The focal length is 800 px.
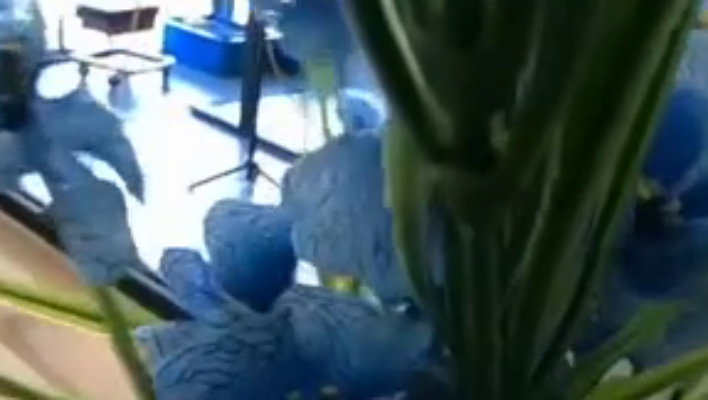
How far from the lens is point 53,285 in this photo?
606 millimetres

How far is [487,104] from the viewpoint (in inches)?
3.14

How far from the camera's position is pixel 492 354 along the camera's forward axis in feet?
0.290

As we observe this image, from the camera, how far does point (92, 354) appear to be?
531 mm
